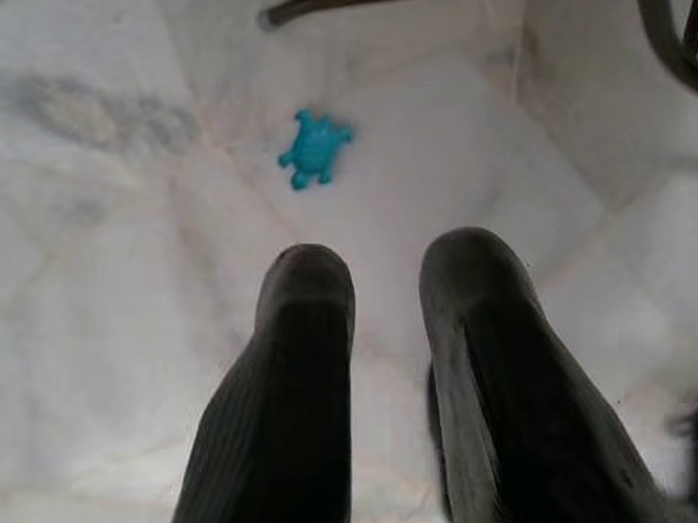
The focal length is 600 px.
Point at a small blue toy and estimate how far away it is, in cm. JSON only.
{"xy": [321, 137], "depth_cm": 69.7}
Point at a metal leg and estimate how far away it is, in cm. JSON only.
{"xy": [678, 59], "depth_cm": 53.5}
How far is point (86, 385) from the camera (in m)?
0.745
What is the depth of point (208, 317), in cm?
71.9
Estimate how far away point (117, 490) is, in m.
0.733
